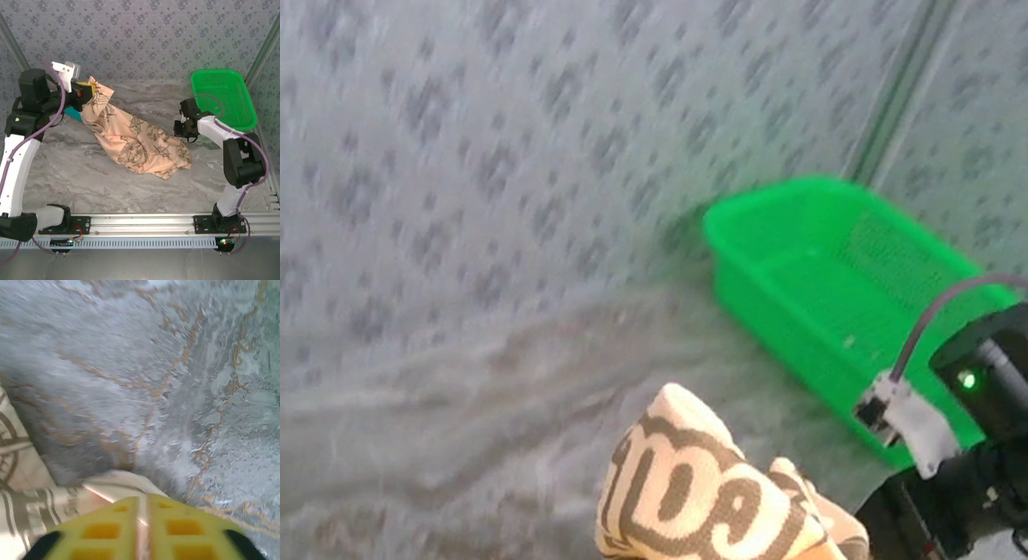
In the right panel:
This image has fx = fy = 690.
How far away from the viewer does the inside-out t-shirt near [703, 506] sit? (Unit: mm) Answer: About 70 millimeters from the camera.
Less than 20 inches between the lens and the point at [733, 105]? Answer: no
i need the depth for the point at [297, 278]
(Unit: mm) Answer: Roughly 550 millimeters from the viewpoint.
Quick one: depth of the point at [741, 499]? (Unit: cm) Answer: Its depth is about 6.9 centimeters.
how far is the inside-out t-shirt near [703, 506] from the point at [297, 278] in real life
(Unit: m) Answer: Roughly 0.558 meters in a straight line.
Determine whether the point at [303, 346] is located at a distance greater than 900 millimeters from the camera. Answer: no
